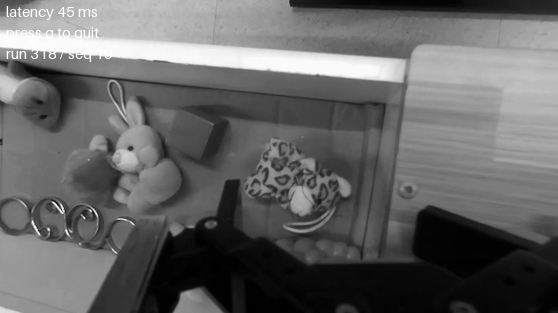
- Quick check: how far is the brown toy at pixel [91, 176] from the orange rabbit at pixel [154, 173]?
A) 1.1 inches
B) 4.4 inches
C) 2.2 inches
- C)
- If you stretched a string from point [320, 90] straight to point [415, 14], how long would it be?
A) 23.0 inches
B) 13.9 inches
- A)
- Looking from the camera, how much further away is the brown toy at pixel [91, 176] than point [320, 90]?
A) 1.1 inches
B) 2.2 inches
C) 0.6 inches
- B)
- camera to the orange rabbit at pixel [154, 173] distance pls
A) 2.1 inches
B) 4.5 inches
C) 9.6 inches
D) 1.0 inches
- C)
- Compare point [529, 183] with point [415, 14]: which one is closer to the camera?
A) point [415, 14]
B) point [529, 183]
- B)
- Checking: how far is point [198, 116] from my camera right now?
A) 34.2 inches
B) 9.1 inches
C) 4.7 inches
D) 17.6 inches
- B)
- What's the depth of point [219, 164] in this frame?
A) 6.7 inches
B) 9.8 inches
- B)
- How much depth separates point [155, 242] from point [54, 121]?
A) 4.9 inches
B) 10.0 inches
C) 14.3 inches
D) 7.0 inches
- D)
